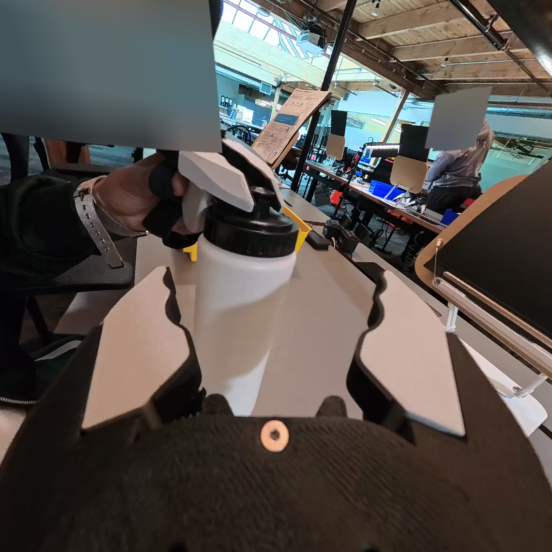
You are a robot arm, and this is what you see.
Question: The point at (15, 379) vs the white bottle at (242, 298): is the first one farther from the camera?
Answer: yes

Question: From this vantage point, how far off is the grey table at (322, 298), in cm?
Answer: 51.9 centimeters from the camera.

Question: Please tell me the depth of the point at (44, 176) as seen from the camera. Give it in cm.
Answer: About 24.5 centimeters from the camera.

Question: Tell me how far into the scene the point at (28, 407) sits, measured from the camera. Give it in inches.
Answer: The depth is 9.2 inches.

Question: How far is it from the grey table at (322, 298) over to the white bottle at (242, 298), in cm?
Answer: About 39.2 centimeters apart.

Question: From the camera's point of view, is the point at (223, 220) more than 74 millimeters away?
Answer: yes

